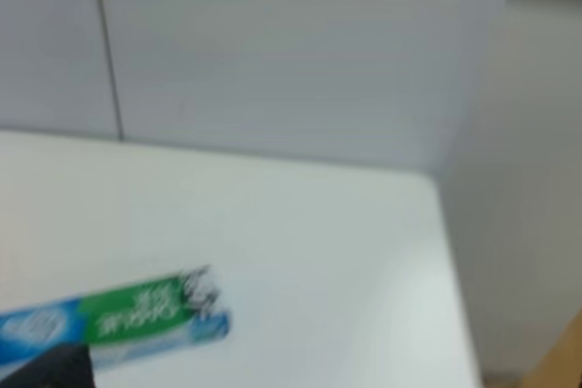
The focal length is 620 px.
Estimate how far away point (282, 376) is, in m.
0.576
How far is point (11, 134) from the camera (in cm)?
74.4
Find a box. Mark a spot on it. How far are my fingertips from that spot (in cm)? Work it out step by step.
Where the fingertips would meet: pixel (342, 385), depth ≈ 12.0 cm
Box: pixel (113, 317), depth ≈ 54.5 cm
Ahead = object depth - fingertip depth = 54.5 - 12.0 = 42.5 cm
Right of the fingertips ≈ -19.0 cm
Down from the fingertips ≈ 4.5 cm
Total distance = √(ahead² + right² + down²) = √(42.5² + (-19.0)² + 4.5²) = 46.8 cm
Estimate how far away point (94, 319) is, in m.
0.541
